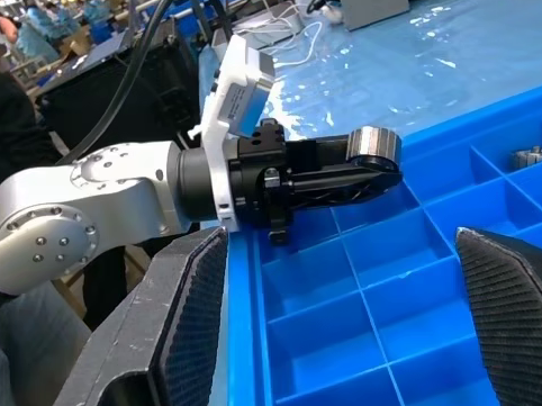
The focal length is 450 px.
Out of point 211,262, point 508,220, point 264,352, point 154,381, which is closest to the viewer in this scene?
point 154,381

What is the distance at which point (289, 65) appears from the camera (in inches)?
30.56

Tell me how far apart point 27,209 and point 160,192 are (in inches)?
2.87

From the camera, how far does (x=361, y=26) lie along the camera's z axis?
0.81 m

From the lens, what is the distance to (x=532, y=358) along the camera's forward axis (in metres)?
0.07

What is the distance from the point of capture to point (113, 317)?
0.07 meters

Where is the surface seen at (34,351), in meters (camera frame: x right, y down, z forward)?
(-0.381, 0.240, 0.727)

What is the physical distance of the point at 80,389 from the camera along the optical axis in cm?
5.9

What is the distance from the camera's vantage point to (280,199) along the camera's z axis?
0.26m

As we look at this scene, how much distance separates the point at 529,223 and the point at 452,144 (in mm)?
81

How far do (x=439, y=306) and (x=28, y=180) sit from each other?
0.816 feet

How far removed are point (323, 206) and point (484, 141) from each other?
0.418 ft

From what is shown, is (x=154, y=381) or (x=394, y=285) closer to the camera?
(x=154, y=381)

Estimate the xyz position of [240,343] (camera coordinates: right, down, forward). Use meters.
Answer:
(-0.014, 0.066, 0.207)

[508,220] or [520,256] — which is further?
[508,220]

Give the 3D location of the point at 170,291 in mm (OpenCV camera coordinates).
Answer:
(-16, 14, 72)

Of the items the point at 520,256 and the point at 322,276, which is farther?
the point at 322,276

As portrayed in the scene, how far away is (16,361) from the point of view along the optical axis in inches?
27.89

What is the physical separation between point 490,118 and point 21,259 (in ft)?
1.02

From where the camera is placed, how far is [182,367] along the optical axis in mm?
69

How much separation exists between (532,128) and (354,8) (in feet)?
1.92

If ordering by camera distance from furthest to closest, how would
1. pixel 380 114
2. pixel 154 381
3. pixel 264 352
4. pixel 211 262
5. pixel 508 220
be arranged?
pixel 380 114 > pixel 508 220 > pixel 264 352 > pixel 211 262 > pixel 154 381

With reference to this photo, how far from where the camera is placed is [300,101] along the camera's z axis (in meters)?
0.61
